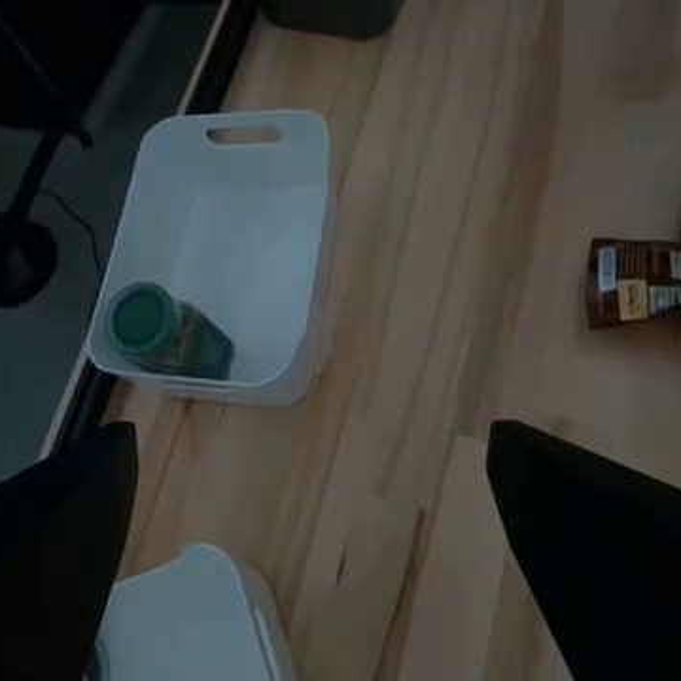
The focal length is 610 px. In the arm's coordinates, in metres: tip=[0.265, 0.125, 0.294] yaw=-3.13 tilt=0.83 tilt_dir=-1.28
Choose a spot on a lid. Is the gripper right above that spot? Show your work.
Lid: pixel (140, 322)
Where the gripper would land: (426, 578)
Offset right in the picture ≈ -0.137 m
Offset up in the picture ≈ 0.132 m
Picture right, in the arm's axes = (cos(yaw), sin(yaw)) = (cos(-3.13), sin(-3.13)) = (-1.000, -0.012)
Picture up, in the arm's axes = (-sin(yaw), cos(yaw)) = (0.012, -1.000)
Move = offset right × picture right + offset up × picture up = -0.137 × (-1.000, -0.012) + 0.132 × (0.012, -1.000) = (0.139, -0.130) m
New position = tip + move = (0.265, 0.125) + (0.139, -0.130) = (0.404, -0.005) m
Length of the move = √(0.139² + (-0.130)²) = 0.190 m
Lined up (within 0.02 m)? 0.190 ≥ 0.02, so no
